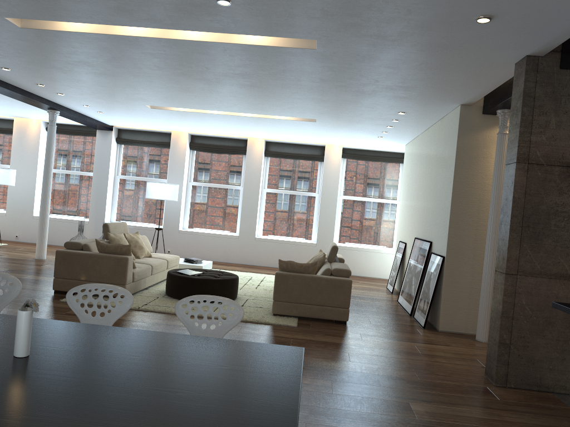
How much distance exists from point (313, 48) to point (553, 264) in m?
2.99

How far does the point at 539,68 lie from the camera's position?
4417mm

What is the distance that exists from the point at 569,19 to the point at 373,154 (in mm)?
8164

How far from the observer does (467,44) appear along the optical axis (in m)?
4.31

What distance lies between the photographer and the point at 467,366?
4998mm

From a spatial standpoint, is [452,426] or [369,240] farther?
[369,240]

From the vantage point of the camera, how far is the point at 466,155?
21.2ft

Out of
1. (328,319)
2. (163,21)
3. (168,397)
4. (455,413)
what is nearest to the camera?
(168,397)

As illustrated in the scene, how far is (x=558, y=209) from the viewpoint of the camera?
14.5 ft

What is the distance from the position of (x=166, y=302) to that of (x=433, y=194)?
166 inches

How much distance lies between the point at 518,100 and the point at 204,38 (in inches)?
120

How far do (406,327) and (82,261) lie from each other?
14.5ft

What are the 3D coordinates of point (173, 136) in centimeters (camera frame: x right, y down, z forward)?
(-267, -184, 1179)

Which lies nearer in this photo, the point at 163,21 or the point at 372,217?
the point at 163,21

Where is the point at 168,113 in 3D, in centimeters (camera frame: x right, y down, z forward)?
(-218, -188, 928)

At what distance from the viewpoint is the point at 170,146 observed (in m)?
11.8

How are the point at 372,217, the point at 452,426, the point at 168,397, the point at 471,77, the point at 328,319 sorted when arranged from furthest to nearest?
the point at 372,217 > the point at 328,319 > the point at 471,77 > the point at 452,426 > the point at 168,397

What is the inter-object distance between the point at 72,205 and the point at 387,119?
27.3 feet

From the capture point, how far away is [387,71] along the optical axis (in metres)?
5.31

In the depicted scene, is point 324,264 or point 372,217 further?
point 372,217

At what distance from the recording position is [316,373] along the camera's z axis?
4.36 m

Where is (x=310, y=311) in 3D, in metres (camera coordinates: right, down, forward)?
(0.33, 1.27, 6.37)

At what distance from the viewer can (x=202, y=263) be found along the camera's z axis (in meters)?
9.80
